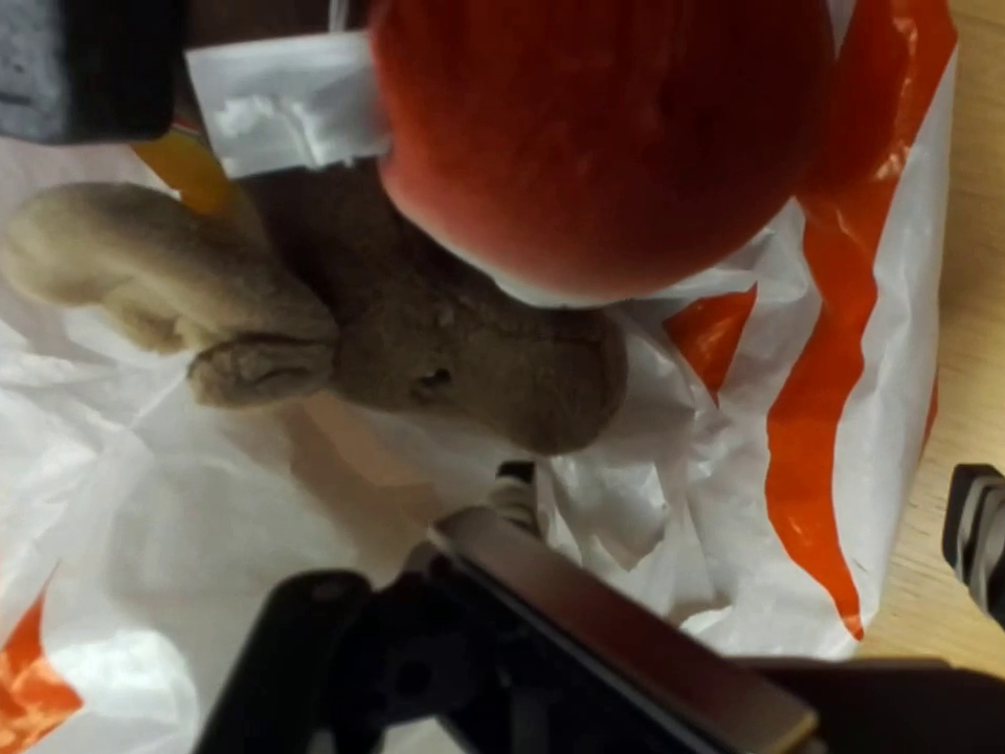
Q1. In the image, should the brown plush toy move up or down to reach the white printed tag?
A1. Up.

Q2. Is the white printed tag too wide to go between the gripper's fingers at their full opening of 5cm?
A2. No.

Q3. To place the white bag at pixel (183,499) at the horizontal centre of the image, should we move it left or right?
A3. Right.

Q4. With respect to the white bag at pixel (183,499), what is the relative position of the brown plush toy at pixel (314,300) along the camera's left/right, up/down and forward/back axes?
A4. Right by 2.8cm, up by 3.9cm and back by 0.5cm.

